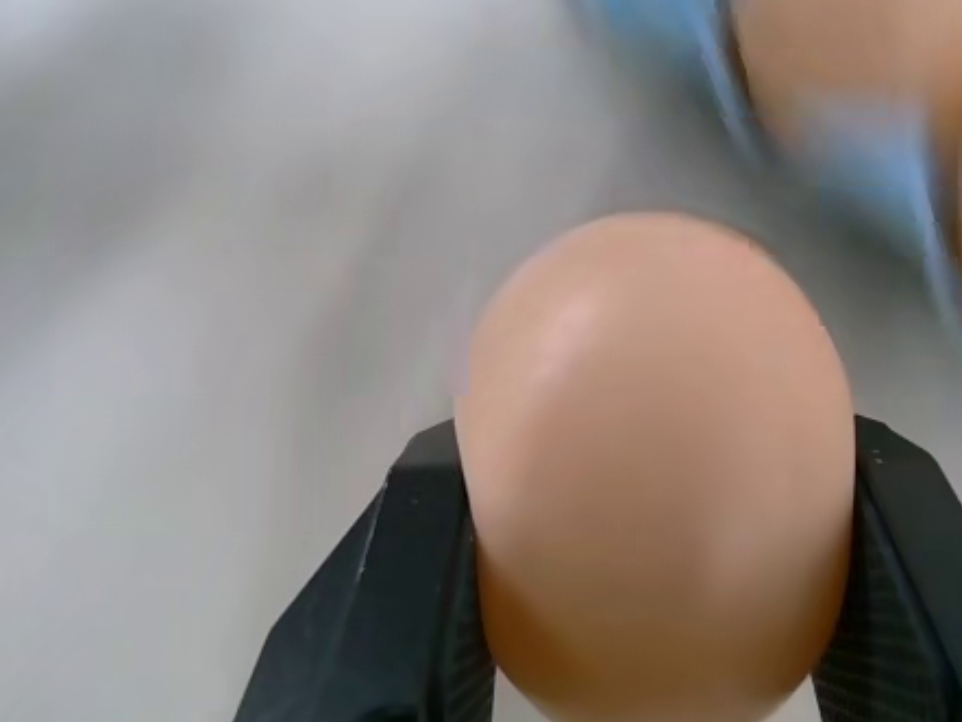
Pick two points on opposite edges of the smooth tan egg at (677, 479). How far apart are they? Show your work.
Actual size: about 3.2 cm
Edges: (472, 509), (853, 455)
Size in pixels = sqrt((853 - 472)^2 + (509 - 455)^2) = 385 px
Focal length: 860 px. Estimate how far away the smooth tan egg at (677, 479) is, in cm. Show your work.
Distance = focal length * actual size / size in pixels = 860 * 3.2 / 385 = 7.1 cm
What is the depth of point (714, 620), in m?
0.066
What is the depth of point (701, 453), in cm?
6.6
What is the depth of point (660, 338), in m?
0.067
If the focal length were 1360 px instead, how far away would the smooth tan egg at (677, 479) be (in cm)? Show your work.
Distance = focal length * actual size / size in pixels = 1360 * 3.2 / 385 = 11.3 cm
